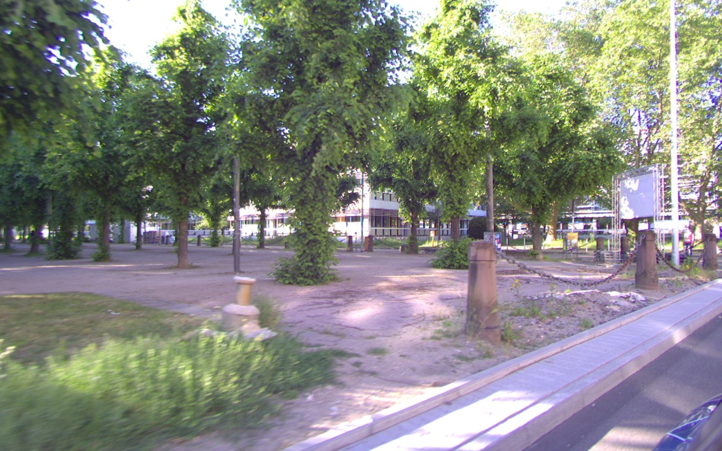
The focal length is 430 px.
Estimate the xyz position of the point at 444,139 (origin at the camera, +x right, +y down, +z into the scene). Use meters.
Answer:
(2.79, -2.80, 14.54)

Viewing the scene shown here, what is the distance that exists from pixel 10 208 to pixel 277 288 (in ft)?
89.3

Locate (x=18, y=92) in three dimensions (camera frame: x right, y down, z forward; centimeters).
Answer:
(-536, -200, 638)

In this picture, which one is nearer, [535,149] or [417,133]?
[417,133]

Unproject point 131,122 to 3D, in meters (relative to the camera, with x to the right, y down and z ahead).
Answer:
(-7.69, -3.32, 13.87)

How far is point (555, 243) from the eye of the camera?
1448 inches

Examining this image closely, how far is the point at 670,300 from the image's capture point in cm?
801

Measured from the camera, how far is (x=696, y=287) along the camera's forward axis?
954cm

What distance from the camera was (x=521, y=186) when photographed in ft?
61.6

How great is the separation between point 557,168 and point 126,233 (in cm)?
5674

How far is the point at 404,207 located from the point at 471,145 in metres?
9.16

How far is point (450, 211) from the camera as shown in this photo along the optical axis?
15266 mm

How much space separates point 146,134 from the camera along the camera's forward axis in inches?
520

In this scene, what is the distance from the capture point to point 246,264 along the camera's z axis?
54.5ft

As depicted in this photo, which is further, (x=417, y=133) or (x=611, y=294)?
(x=417, y=133)

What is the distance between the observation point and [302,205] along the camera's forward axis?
1088cm

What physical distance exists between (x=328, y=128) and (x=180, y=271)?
27.8 feet

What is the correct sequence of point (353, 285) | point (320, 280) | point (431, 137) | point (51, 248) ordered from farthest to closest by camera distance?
point (51, 248)
point (431, 137)
point (320, 280)
point (353, 285)

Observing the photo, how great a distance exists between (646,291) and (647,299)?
76 centimetres

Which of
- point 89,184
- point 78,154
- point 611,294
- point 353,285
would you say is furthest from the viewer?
point 89,184

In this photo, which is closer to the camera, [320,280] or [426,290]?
[426,290]

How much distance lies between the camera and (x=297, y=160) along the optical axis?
35.4ft

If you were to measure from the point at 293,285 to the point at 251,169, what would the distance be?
1411 cm
